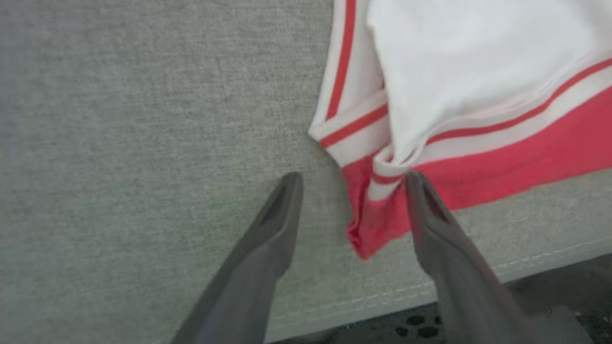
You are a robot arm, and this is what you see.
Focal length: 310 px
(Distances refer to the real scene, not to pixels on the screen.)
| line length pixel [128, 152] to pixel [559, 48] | 0.159 metres |
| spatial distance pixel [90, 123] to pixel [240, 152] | 0.047 metres |
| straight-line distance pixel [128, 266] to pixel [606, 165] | 0.200 metres |
